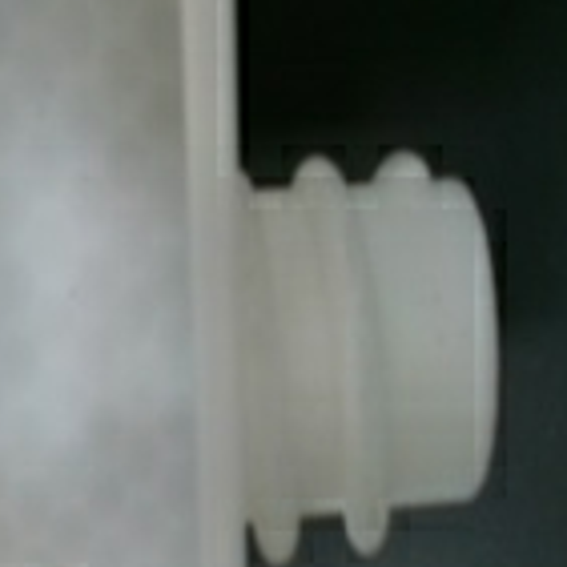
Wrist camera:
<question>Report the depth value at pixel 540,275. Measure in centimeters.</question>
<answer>10.4 centimeters</answer>
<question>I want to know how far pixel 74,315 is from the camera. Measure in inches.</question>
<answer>3.7 inches</answer>
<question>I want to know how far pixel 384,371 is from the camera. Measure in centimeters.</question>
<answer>6.4 centimeters</answer>
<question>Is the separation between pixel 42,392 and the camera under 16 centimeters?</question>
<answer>yes</answer>
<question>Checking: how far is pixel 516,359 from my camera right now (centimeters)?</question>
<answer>10.7 centimeters</answer>
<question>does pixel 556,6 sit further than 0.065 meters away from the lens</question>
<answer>yes</answer>
